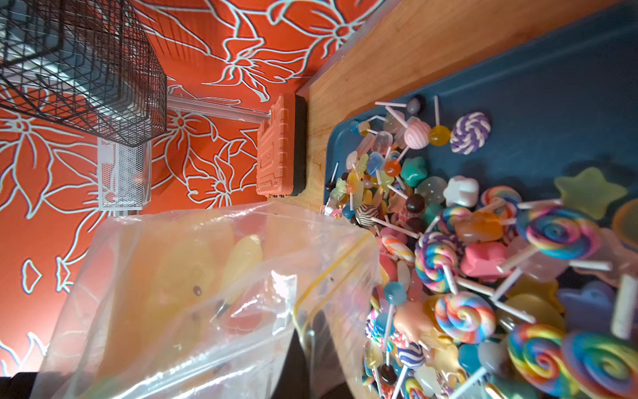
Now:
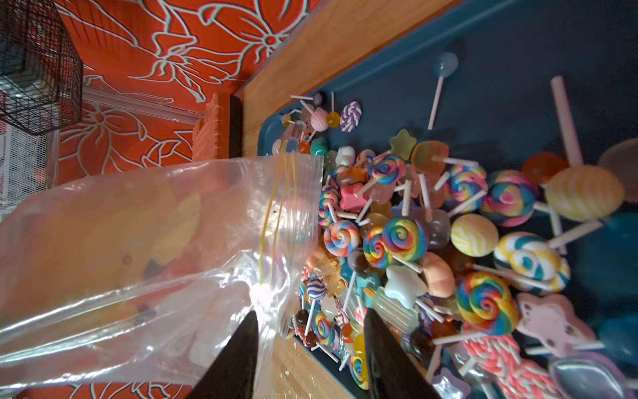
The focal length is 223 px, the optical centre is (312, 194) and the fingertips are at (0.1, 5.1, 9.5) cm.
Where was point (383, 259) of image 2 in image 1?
[556, 383]
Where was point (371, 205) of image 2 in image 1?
[520, 279]
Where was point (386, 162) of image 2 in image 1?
[555, 220]
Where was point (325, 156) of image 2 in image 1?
[424, 184]
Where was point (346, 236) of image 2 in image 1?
[474, 318]
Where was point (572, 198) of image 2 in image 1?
out of view
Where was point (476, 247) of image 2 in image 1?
out of view
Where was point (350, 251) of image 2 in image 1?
[479, 340]
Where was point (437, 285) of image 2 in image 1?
out of view
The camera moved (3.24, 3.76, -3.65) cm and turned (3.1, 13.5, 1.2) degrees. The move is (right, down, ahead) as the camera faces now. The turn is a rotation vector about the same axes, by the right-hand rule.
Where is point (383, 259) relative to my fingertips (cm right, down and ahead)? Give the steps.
Match in image 1: (556, 383)
Lens distortion: small
Corrected for the turn = (556, 383) rotated by (-3.1, -13.5, -1.2) degrees = (473, 361)
Disparity in y = 361 - 259 = 102 px
Pixels from centre = 361 - 194 = 167 px
Depth = (focal length × move down - pixels from centre × move ahead) / disparity = (223 × 3.76 - 167 × (-3.65)) / 102 = (838.48 - (-609.55)) / 102 = 1448.03 / 102 = 14.2 cm
Right of the camera ≈ 4.5 cm
Down from the camera ≈ 3.8 cm
From the fingertips = (right, down, depth) - fingertips = (4.5, 3.8, 14.2) - (0.1, 5.1, 9.5) = (4.4, -1.3, 4.7) cm
Is that point where the fingertips would close? no
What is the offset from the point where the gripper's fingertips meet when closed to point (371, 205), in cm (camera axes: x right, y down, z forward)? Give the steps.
Match in image 1: (520, 279)
Lens distortion: small
Corrected for the turn = (520, 279) rotated by (-3.1, -13.5, -1.2) degrees = (442, 275)
Disparity in x = 442 - 371 = 71 px
Pixels from centre = 442 - 312 = 130 px
Depth = (focal length × move right - pixels from centre × move ahead) / disparity = (223 × 3.24 - 130 × (-3.65)) / 71 = (722.52 - (-474.5)) / 71 = 1197.02 / 71 = 16.9 cm
Right of the camera = (x - centre x) × depth / focal length = (371 - 312) × 16.9 / 223 = 4.5 cm
Down from the camera = (y - centre y) × depth / focal length = (205 - 194) × 16.9 / 223 = 0.8 cm
From the fingertips = (right, down, depth) - fingertips = (4.5, 0.8, 16.9) - (0.1, 5.1, 9.5) = (4.4, -4.3, 7.4) cm
Is that point where the fingertips would close? no
